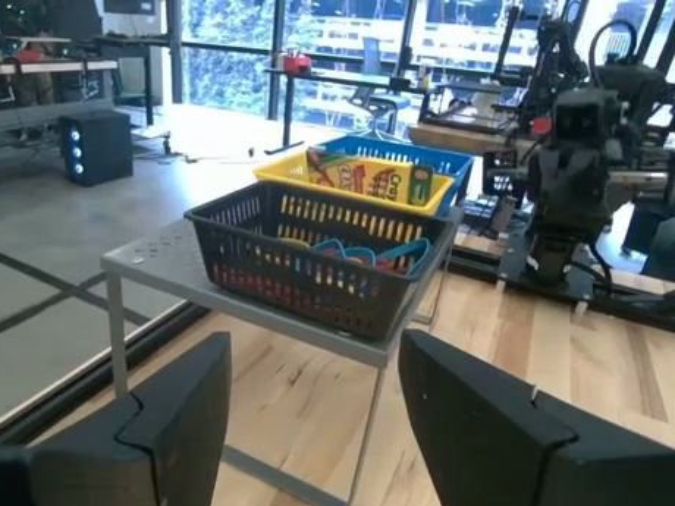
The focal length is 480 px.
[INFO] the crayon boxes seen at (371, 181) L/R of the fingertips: Right
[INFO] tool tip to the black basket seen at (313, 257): 16.6 cm
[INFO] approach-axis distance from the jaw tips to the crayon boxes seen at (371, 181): 34.5 cm
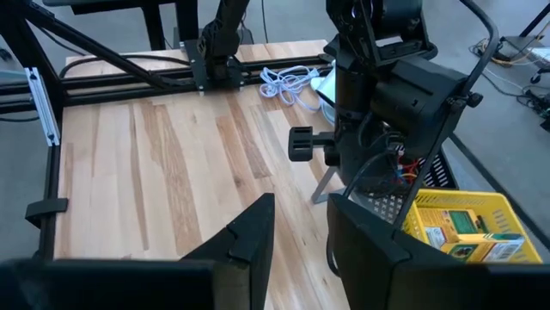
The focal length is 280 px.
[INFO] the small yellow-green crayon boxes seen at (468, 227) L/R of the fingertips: Right
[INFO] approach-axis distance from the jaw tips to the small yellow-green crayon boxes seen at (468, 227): 24.3 cm
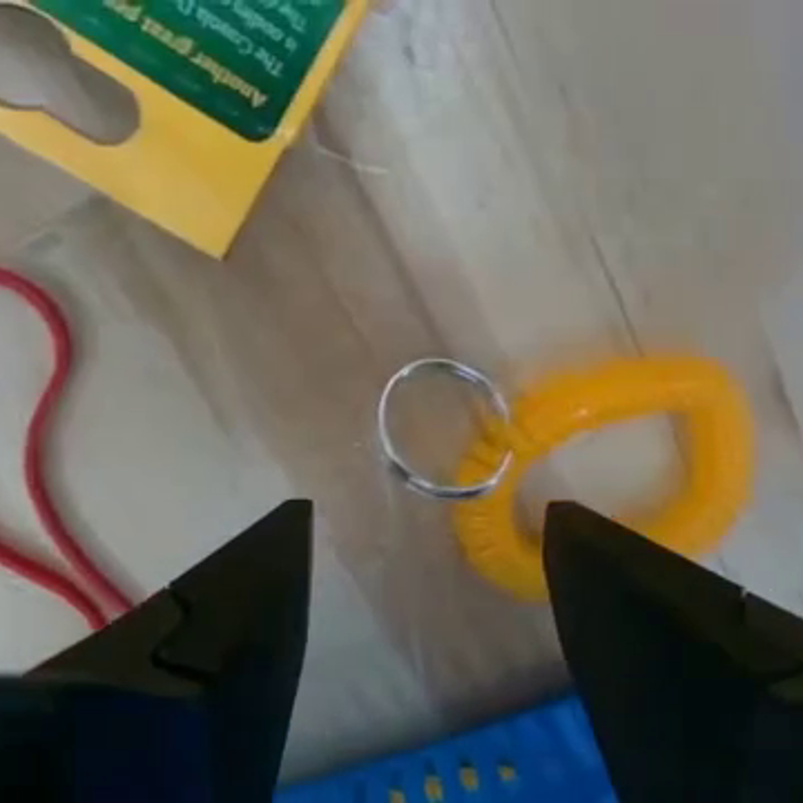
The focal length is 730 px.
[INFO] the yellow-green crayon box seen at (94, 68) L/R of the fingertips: Left
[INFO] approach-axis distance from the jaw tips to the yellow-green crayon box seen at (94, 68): 0.8 cm
